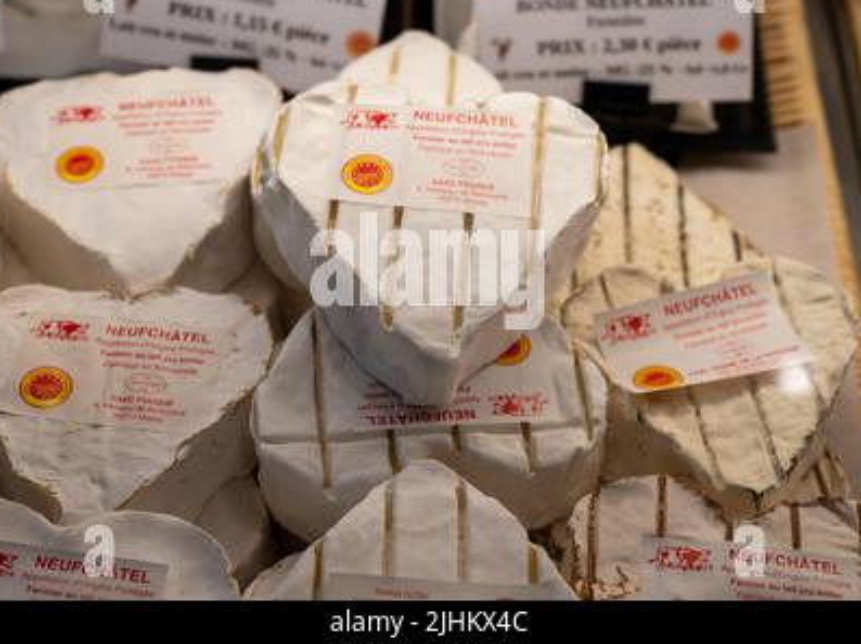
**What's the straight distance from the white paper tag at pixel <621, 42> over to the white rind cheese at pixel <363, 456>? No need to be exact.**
225 millimeters

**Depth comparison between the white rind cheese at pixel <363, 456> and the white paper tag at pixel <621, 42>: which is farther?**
the white paper tag

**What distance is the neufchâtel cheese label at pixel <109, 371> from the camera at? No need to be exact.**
602 millimeters

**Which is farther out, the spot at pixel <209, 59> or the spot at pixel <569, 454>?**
the spot at pixel <209, 59>

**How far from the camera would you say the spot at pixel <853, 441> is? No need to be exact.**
690 millimeters

